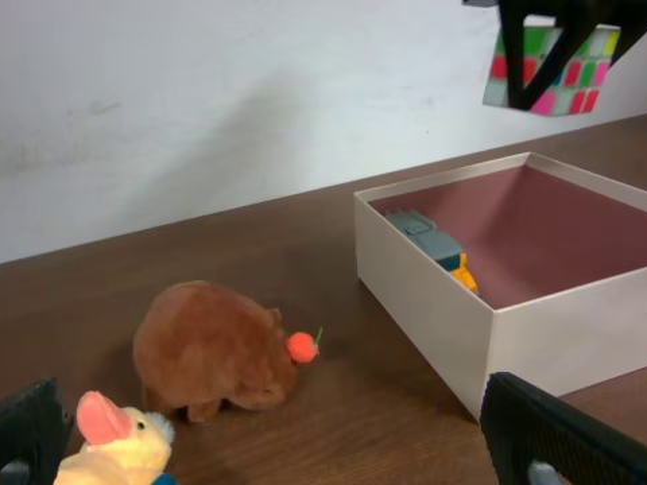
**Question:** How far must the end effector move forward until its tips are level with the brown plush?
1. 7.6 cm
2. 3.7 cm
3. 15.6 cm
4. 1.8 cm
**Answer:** 3. 15.6 cm

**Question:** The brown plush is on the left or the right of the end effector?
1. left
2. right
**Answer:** 1. left

